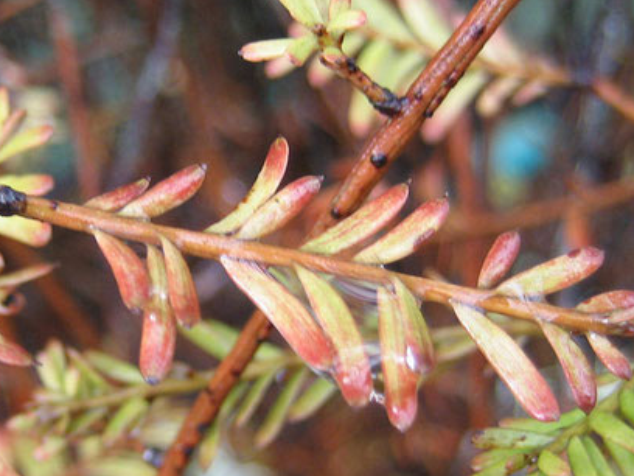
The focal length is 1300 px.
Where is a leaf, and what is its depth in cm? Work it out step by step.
Pixel: (397, 360)
Endpoints: (389, 288), (406, 430)
Size in pixels = √((406 - 389)² + (430 - 288)²) = 143 px
Physical size ≈ 1.3 cm
Distance = focal length · physical size / size in pixels = 1300 · 1.3 / 143 = 11.8 cm
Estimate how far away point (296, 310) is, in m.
0.12
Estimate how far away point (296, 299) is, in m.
0.12
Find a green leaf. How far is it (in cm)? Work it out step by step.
Pixel: (508, 363)
Endpoints: (459, 302), (557, 419)
Size in pixels = √((557 - 459)² + (419 - 302)²) = 153 px
Physical size ≈ 1.4 cm
Distance = focal length · physical size / size in pixels = 1300 · 1.4 / 153 = 11.9 cm
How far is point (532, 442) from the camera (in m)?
0.13
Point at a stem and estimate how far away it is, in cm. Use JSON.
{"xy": [320, 265], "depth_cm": 12.1}
